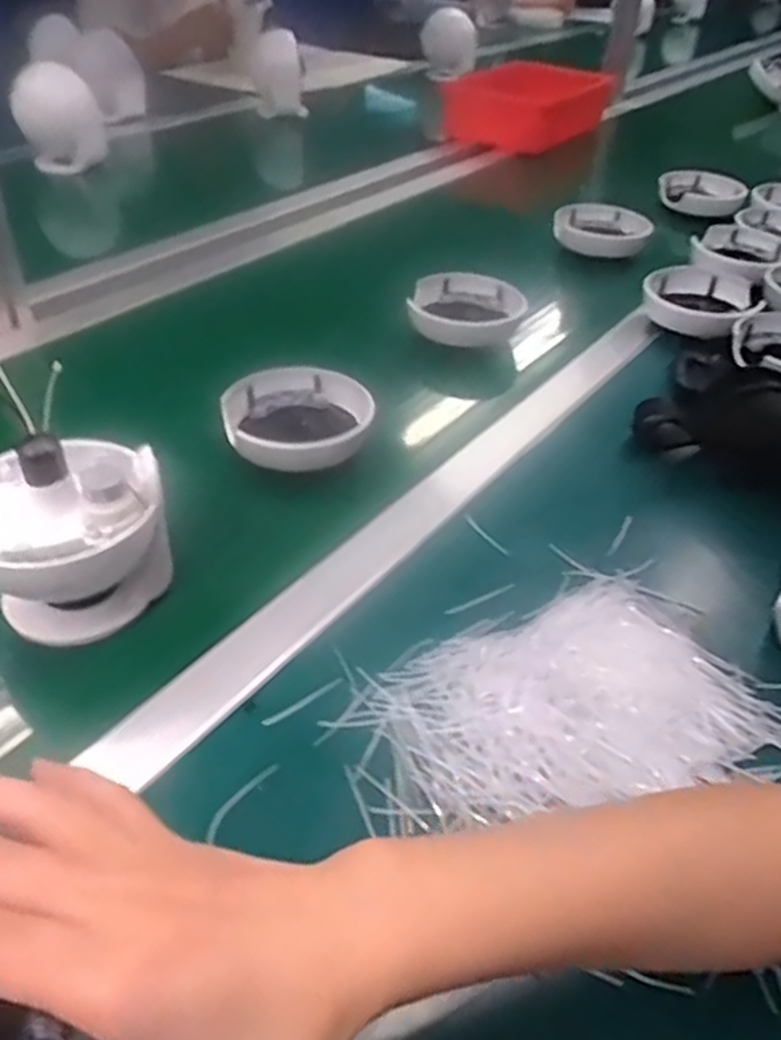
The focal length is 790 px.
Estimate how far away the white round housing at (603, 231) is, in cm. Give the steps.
Edge pixels: (552, 225), (653, 233)
Actual size ≈ 13.0 cm
Apparent size = √((653 − 552)² + (233 − 225)²) = 101 px
Depth = focal length × actual size ÷ apparent size = 790 × 13.0 ÷ 101 = 101.7 cm
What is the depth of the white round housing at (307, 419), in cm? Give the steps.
Edge pixels: (220, 415), (375, 415)
Actual size ≈ 12.4 cm
Apparent size = 375 − 220 = 155 px
Depth = focal length × actual size ÷ apparent size = 790 × 12.4 ÷ 155 = 63.2 cm
